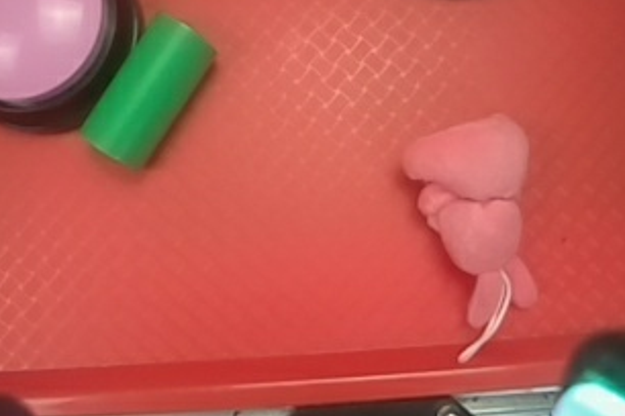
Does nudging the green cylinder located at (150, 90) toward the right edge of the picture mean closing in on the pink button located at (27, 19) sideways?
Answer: No
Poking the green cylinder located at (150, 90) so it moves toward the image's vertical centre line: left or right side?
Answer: Left
